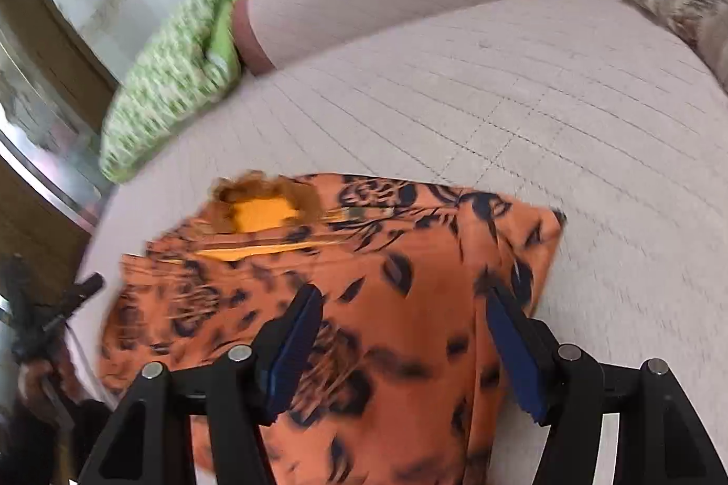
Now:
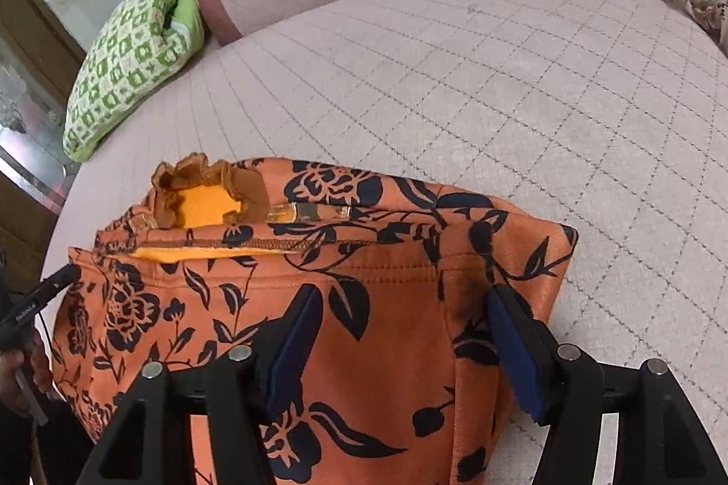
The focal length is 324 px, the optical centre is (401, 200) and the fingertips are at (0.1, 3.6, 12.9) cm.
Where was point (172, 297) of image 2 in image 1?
[236, 288]
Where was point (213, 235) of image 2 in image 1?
[274, 235]
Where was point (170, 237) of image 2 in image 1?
[232, 239]
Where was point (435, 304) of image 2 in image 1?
[458, 268]
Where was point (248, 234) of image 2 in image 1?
[307, 232]
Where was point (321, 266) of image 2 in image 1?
[372, 249]
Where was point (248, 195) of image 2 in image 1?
[304, 203]
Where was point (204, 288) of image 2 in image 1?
[268, 277]
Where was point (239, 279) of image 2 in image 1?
[303, 266]
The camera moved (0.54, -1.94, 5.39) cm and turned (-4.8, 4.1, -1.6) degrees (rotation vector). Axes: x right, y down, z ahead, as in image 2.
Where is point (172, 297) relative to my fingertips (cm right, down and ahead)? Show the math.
In image 1: (236, 288)
Lens distortion: too large to triangulate
Depth by eye ~ 15.6 cm
Right of the camera ~ -14.1 cm
Down from the camera ~ 6.0 cm
From the fingertips = (right, down, depth) - fingertips = (-14.1, 6.0, 15.6) - (0.1, 3.6, 12.9) = (-14.2, 2.4, 2.7) cm
Is that point where the fingertips would close? no
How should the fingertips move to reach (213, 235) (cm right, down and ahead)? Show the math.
In image 1: (274, 235)
Lens distortion: too large to triangulate
Depth by eye ~ 16.4 cm
Right of the camera ~ -10.9 cm
Down from the camera ~ 2.0 cm
From the fingertips = (right, down, depth) - fingertips = (-10.9, 2.0, 16.4) - (0.1, 3.6, 12.9) = (-11.0, -1.6, 3.5) cm
Is that point where the fingertips would close? no
